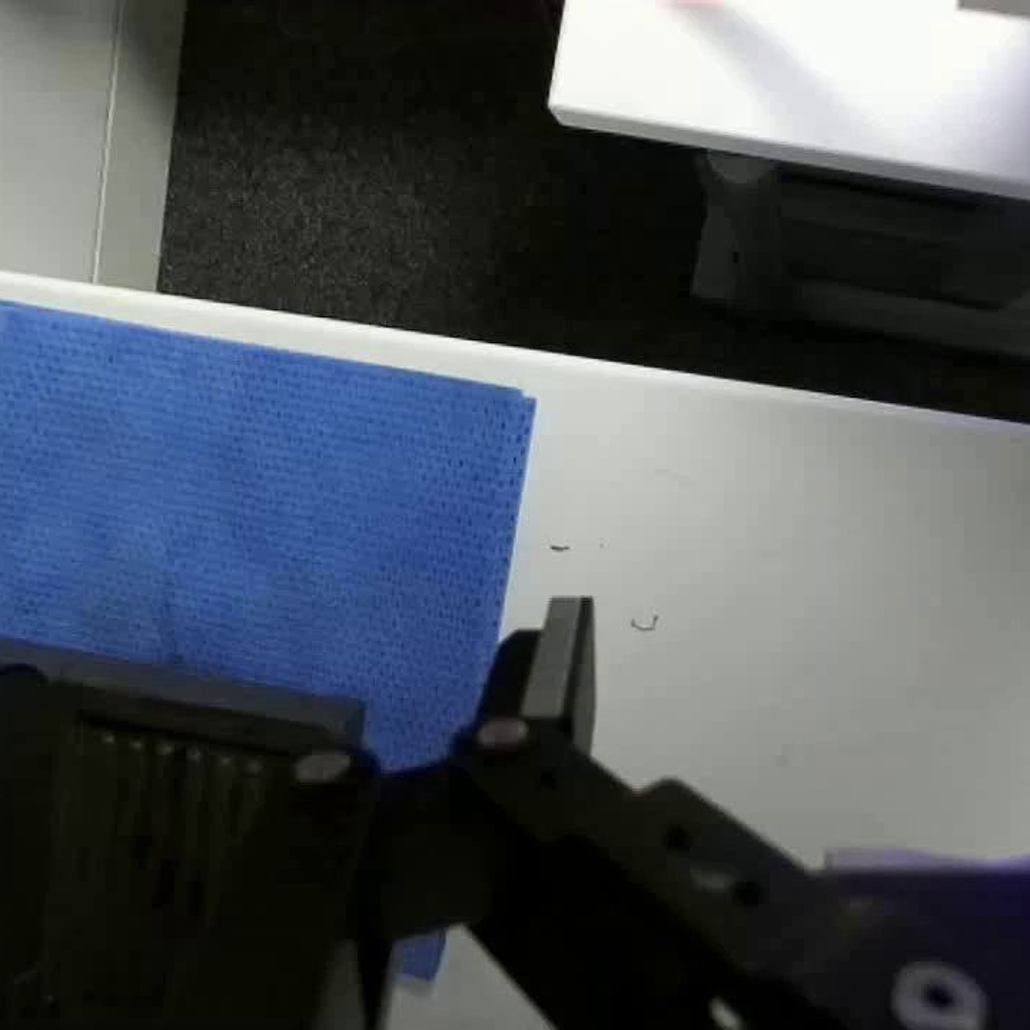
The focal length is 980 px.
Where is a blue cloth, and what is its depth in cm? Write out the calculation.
Pixel: (165, 485)
Edge pixels: (122, 658), (178, 333)
Size in the image = sqrt((178 - 122)^2 + (658 - 333)^2) = 330 px
Physical size: about 11.5 cm
Distance from the camera = focal length * physical size / size in the image = 980 * 11.5 / 330 = 34.2 cm
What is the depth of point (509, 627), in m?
0.323
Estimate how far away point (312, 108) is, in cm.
131.1
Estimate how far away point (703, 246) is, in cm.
114.9
